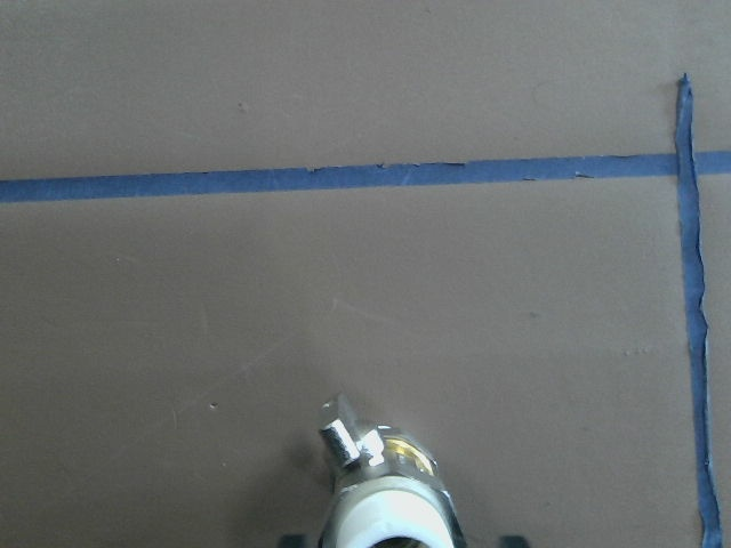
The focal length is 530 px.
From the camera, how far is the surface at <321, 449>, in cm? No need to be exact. 23 centimetres
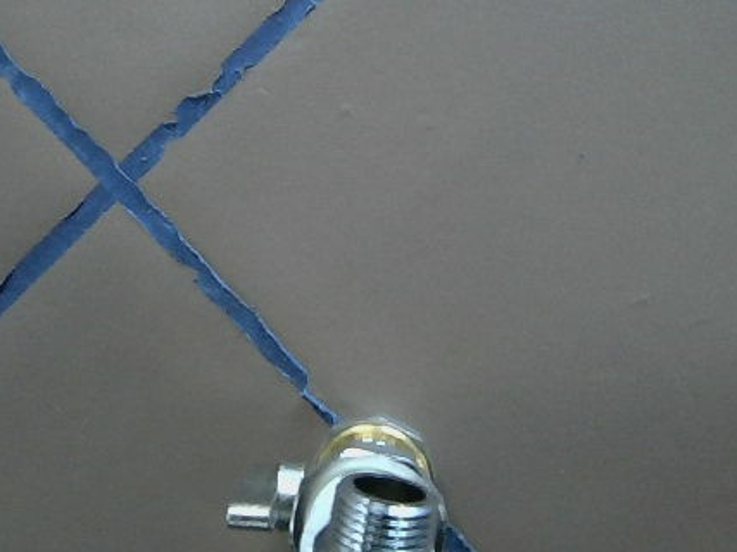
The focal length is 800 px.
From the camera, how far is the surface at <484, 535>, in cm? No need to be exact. 29 centimetres
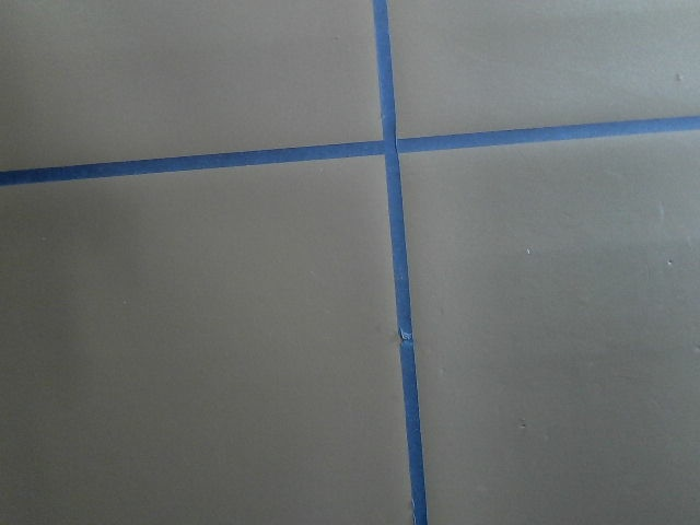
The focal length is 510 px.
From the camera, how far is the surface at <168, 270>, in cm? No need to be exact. 36 centimetres
